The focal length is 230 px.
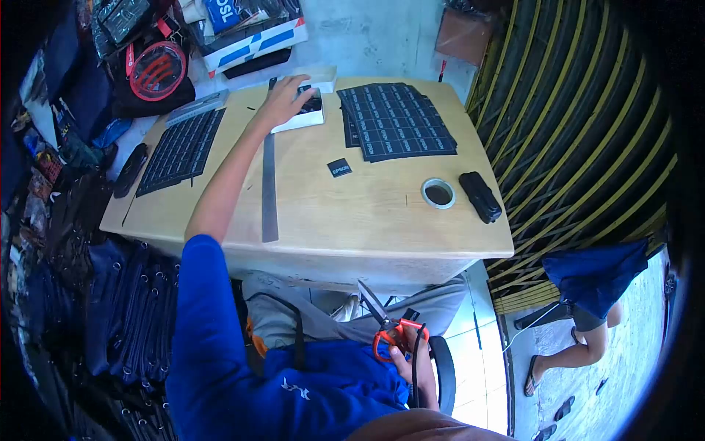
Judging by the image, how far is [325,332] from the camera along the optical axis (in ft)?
1.689

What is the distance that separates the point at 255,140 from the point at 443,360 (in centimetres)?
60.7

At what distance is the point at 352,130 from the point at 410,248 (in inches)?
11.62

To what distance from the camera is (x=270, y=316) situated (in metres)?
0.565

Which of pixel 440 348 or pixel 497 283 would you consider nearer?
pixel 440 348

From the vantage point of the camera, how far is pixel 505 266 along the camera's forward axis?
83.1 cm

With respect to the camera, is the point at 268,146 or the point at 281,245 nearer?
the point at 281,245

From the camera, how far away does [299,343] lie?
472mm

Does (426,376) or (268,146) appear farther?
(268,146)

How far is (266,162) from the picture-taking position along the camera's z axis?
0.461 m

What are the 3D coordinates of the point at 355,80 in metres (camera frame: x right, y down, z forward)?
(0.062, -0.555, 0.759)

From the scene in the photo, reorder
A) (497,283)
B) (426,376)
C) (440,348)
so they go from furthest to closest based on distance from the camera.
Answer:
(497,283) > (440,348) > (426,376)

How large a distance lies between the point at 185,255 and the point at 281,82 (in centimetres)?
34.3

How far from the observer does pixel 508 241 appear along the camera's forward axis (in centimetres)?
32.9

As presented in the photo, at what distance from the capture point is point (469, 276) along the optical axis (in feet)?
3.341

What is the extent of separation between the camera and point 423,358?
31.2 cm

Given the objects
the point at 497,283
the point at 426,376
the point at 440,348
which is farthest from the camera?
the point at 497,283

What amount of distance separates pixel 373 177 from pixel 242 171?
0.236m

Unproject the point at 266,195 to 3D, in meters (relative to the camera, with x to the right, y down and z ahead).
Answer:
(-0.141, -0.052, 0.420)

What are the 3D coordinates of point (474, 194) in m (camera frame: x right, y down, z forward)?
(0.251, -0.052, 0.364)

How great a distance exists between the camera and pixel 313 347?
0.459 meters

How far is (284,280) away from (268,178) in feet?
1.610

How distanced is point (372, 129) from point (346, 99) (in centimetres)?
15.0
